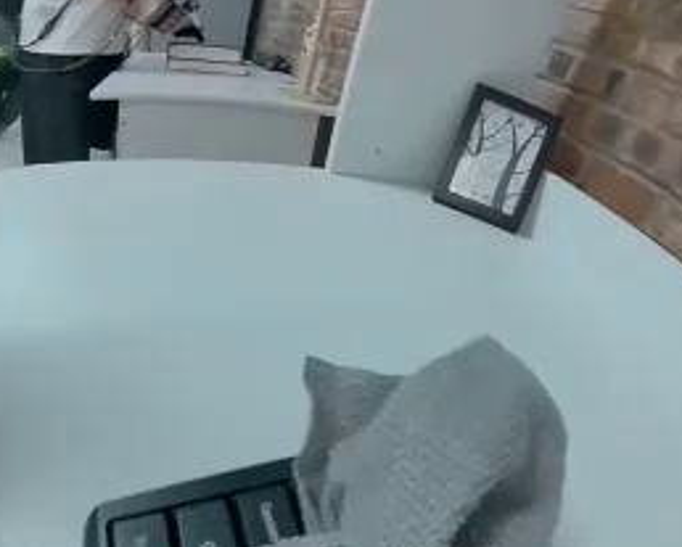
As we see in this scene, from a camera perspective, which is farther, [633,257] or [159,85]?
[159,85]

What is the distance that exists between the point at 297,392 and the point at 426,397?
0.092 m

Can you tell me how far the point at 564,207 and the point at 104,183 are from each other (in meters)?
0.479

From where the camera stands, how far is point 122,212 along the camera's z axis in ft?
1.022

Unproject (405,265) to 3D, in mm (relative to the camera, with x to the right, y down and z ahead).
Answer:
(51, -7, 324)

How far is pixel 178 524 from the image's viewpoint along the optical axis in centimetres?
10.4

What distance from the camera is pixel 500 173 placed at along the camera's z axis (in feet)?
1.573

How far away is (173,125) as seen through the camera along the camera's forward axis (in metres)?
0.943

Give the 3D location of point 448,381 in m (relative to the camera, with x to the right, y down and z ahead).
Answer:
(0.030, 0.029, 0.105)

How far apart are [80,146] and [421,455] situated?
1401 millimetres

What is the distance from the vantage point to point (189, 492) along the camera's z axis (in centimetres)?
11.4

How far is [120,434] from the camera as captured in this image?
14.5 cm

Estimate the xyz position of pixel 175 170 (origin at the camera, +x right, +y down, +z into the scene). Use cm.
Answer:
(-16.5, -10.8, 41.1)

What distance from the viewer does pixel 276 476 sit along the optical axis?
0.123m

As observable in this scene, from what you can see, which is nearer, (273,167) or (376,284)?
(376,284)

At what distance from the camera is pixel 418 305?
0.901 ft

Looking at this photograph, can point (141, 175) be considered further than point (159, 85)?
No

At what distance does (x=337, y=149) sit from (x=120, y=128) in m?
0.687

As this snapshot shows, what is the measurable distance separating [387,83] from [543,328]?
0.324m

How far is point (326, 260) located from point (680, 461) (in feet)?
0.955

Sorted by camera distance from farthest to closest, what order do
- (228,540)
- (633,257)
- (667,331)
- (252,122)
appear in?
(252,122)
(633,257)
(667,331)
(228,540)

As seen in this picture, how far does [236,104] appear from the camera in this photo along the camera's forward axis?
0.965 meters

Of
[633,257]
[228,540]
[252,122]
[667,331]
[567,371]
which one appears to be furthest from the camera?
[252,122]
